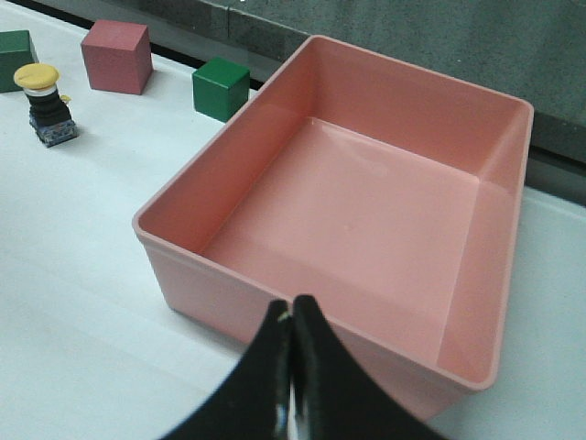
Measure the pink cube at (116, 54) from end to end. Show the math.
Physical size ≈ 8.0 cm
Edges: (112, 91), (121, 22)
Size in pixels = √((121 - 112)² + (91 - 22)²) = 70 px
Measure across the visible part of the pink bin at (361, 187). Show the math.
Physical size ≈ 23.8 cm
Edges: (184, 166), (510, 271)
Size in pixels = √((510 - 184)² + (271 - 166)²) = 342 px
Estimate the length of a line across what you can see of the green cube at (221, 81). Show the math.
Physical size ≈ 6.6 cm
Edges: (209, 115), (229, 61)
Size in pixels = √((229 - 209)² + (115 - 61)²) = 58 px
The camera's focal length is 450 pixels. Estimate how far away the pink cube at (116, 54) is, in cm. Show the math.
Depth = focal length · physical size / size in pixels = 450 · 8.0 / 70 = 51.4 cm
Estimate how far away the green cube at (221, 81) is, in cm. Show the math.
Depth = focal length · physical size / size in pixels = 450 · 6.6 / 58 = 51.2 cm
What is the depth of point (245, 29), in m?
0.528
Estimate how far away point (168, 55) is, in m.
0.614
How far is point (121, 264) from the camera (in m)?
0.388
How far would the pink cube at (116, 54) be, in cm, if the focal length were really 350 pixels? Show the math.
Depth = focal length · physical size / size in pixels = 350 · 8.0 / 70 = 40.0 cm
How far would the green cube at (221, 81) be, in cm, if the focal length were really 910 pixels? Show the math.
Depth = focal length · physical size / size in pixels = 910 · 6.6 / 58 = 103.6 cm
